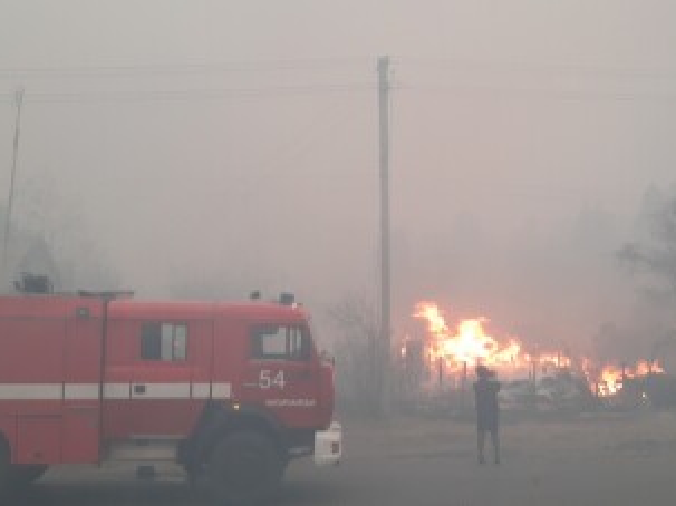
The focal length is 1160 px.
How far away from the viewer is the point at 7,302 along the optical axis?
15.4 m

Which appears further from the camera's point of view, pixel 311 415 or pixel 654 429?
pixel 654 429

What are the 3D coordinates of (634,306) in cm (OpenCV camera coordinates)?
(1634, 295, 6295)

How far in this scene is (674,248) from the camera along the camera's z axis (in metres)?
57.4

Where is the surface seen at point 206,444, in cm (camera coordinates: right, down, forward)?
(-174, 255, 1551)

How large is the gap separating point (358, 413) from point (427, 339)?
18.0m

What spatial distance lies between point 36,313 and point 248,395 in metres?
2.96

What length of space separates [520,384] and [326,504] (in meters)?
27.3

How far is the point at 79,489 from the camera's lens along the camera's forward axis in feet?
57.8

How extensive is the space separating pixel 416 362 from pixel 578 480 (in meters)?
20.0

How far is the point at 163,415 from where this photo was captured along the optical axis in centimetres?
1554

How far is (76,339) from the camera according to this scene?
50.5ft

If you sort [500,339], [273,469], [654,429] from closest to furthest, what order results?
[273,469] < [654,429] < [500,339]

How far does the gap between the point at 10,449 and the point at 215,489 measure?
2.68m

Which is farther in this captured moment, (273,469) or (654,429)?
(654,429)

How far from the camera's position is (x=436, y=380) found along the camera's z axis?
4504cm

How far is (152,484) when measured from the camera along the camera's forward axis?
59.0 feet

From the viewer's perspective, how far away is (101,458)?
1544cm

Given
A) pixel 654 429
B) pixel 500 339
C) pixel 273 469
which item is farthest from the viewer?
pixel 500 339

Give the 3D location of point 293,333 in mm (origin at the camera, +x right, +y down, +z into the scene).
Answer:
(-609, 1111, 16100)

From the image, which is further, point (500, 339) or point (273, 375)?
point (500, 339)

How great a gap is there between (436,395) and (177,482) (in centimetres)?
1900

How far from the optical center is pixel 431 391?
126ft
